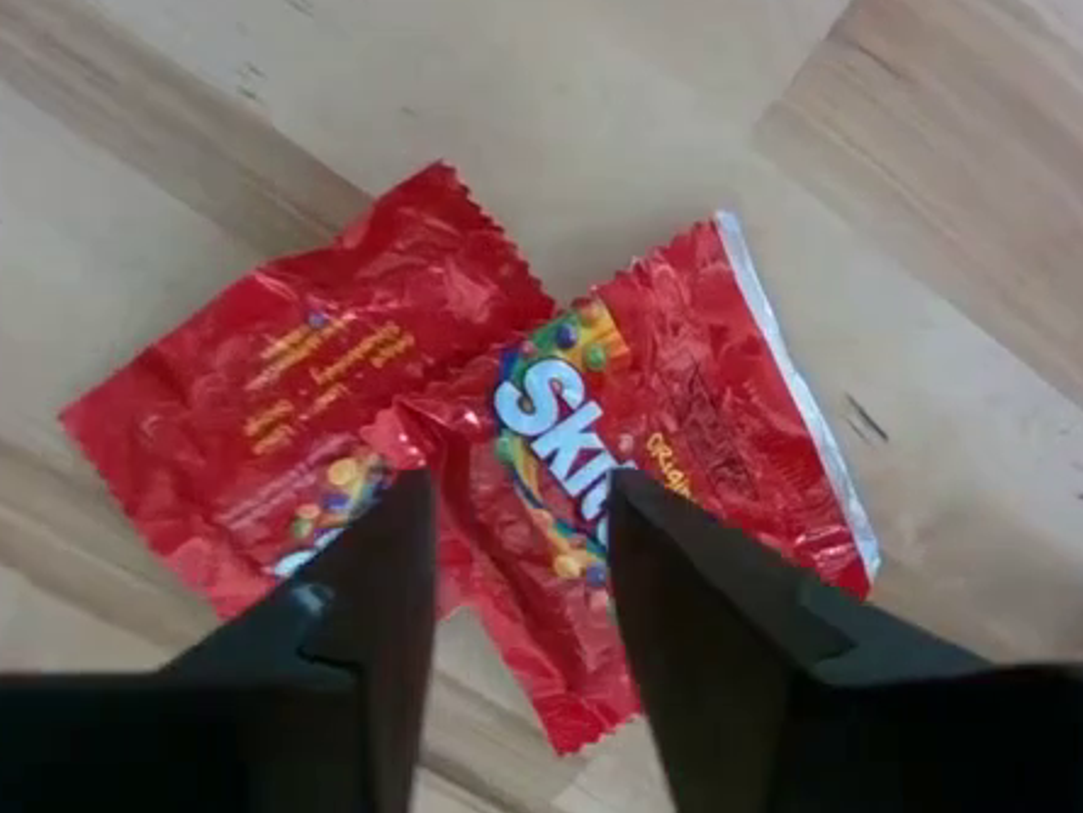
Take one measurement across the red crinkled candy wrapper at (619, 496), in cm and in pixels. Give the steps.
Actual size ≈ 7.4 cm
Edges: (456, 585), (809, 394)
Size in pixels = √((809 - 456)² + (585 - 394)²) = 401 px
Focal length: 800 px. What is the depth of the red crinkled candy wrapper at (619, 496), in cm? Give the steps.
Depth = focal length × actual size / size in pixels = 800 × 7.4 / 401 = 14.8 cm
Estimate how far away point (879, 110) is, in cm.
13.3
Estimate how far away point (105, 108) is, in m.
0.130
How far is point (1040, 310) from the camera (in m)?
0.144
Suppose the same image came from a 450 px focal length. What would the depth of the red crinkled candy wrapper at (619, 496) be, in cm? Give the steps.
Depth = focal length × actual size / size in pixels = 450 × 7.4 / 401 = 8.3 cm
